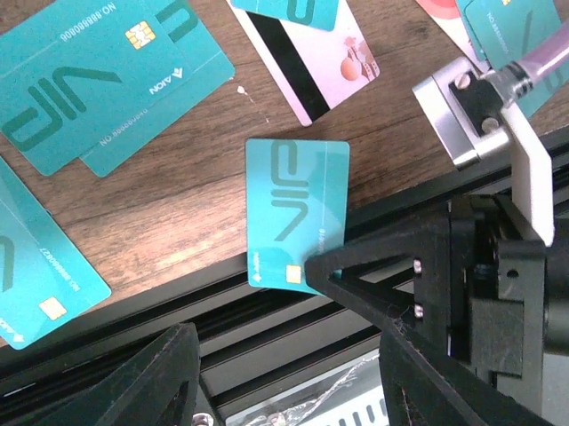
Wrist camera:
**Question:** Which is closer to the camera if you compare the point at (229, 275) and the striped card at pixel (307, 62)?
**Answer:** The striped card at pixel (307, 62)

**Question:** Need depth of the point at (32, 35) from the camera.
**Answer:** 5.8 in

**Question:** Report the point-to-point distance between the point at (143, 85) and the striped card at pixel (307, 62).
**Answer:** 3.3 in

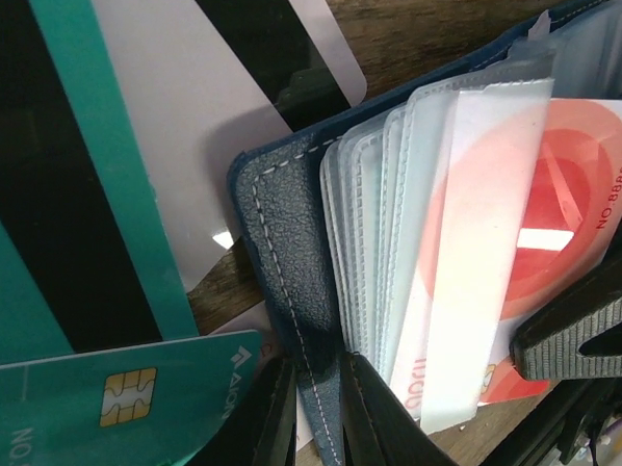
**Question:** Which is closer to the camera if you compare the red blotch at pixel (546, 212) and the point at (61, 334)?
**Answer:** The point at (61, 334)

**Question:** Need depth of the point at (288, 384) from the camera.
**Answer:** 3.1 in

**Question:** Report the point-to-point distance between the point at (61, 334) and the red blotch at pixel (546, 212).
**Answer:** 3.7 in

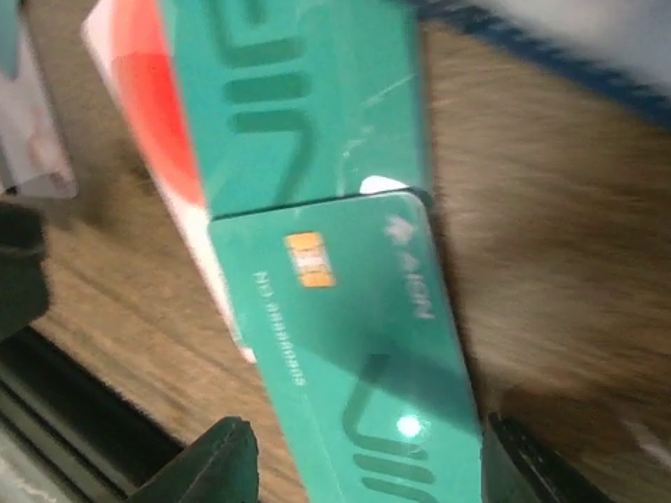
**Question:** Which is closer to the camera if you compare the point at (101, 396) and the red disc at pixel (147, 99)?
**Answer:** The red disc at pixel (147, 99)

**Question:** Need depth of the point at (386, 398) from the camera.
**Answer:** 4.2 in

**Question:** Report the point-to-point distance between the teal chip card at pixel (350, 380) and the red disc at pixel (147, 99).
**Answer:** 2.9 in

